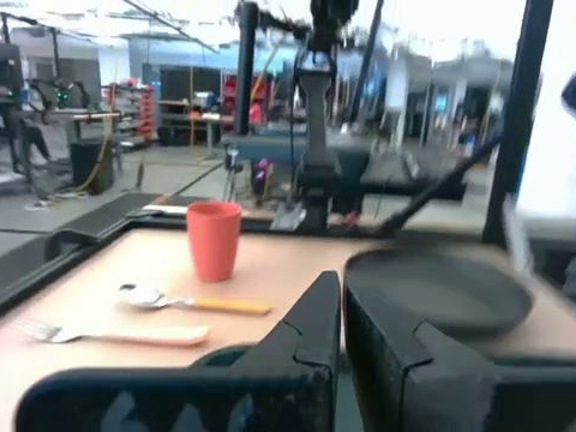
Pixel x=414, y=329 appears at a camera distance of 7 cm.
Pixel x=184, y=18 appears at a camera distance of 417 cm.
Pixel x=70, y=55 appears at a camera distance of 428 cm.
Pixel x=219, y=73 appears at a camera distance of 435 cm.
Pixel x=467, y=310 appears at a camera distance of 49 cm.
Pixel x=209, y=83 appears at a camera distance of 438 cm.
